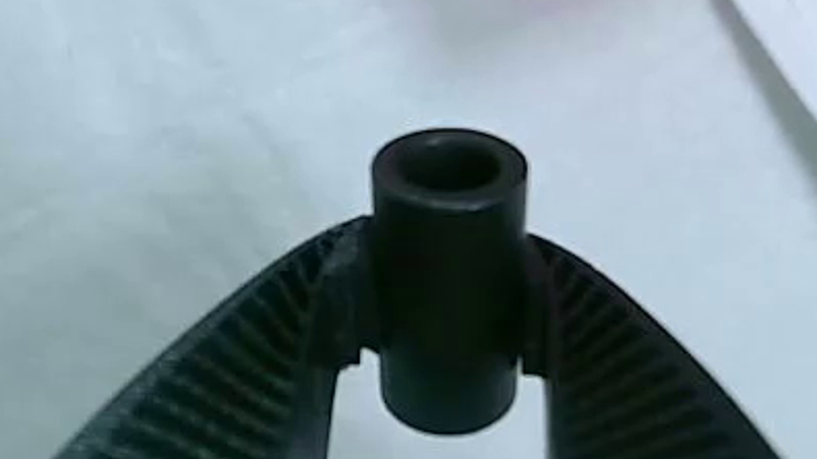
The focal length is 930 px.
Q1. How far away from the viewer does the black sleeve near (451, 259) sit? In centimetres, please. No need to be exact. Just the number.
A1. 12

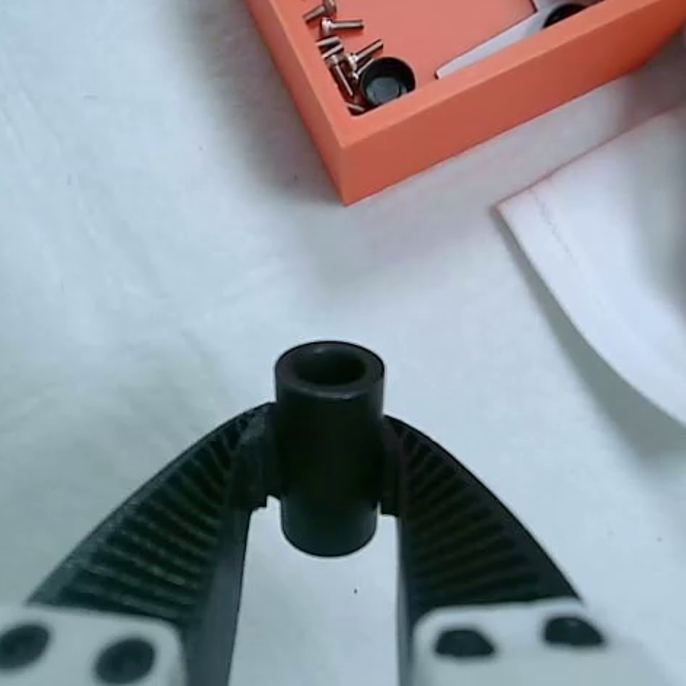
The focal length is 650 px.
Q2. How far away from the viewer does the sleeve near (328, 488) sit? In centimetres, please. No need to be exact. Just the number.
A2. 12

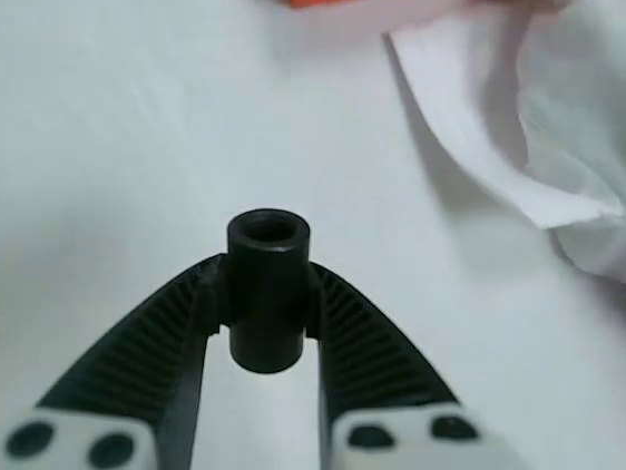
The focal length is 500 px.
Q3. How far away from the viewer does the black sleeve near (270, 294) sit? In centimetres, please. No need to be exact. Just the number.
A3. 12

